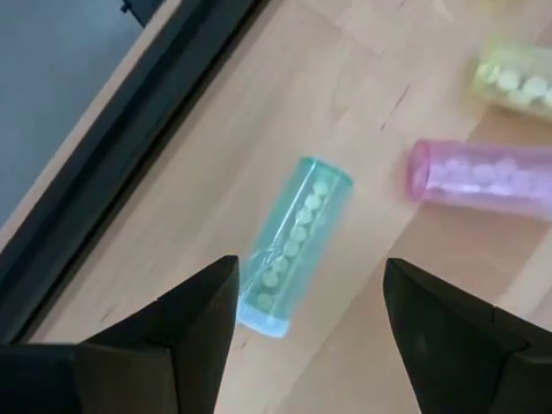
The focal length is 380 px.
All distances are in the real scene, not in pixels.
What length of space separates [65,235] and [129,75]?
6.3cm

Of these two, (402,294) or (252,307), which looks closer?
(402,294)

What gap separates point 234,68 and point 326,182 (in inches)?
2.37

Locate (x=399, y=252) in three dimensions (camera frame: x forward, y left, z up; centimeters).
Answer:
(14.7, -4.9, -1.8)

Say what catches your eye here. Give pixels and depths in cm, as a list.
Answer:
- green vial [293, 244]: 14.4 cm
- pink vial [507, 182]: 13.2 cm

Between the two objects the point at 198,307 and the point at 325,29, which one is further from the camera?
the point at 325,29

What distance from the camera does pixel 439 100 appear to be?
151mm

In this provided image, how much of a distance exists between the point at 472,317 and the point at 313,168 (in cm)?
9.0

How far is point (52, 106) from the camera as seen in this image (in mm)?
651

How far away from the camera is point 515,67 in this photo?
14.0 centimetres

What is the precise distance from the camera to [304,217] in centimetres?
14.5

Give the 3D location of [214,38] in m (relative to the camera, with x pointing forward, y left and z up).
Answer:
(0.141, 0.023, 0.063)

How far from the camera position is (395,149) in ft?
0.49

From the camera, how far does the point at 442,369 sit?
7.3cm

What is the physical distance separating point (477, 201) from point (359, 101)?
6.0 cm

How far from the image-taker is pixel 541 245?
0.15m

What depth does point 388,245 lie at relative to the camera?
0.485ft

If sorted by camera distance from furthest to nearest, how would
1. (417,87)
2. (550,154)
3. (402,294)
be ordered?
(417,87), (550,154), (402,294)
